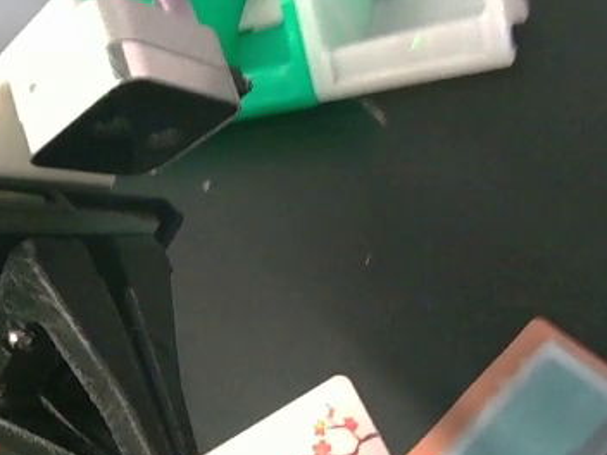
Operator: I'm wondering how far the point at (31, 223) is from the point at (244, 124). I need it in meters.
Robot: 0.338
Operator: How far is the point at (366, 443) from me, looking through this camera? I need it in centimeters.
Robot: 13.8
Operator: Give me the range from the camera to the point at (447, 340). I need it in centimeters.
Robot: 33.6
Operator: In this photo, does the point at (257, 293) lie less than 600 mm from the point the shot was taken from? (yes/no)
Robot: Yes.
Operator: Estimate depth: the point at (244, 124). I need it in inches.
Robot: 19.9
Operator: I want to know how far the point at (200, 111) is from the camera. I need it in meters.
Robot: 0.168
